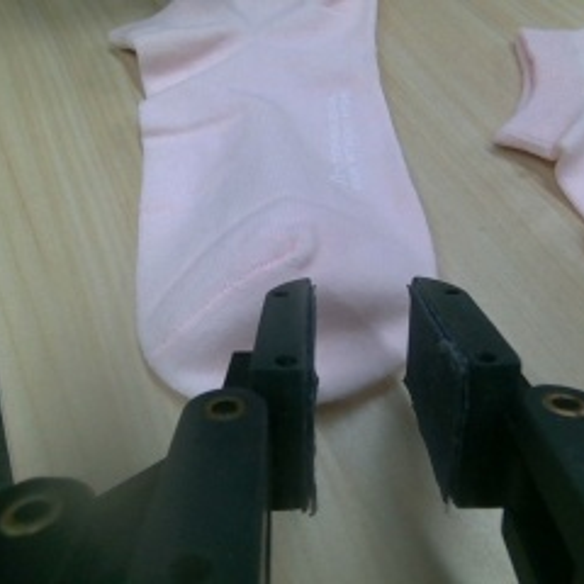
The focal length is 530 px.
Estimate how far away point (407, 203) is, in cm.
15.0
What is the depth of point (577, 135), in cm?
15.5
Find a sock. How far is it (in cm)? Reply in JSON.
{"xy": [278, 198], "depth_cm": 13.0}
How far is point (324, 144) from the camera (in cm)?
16.1
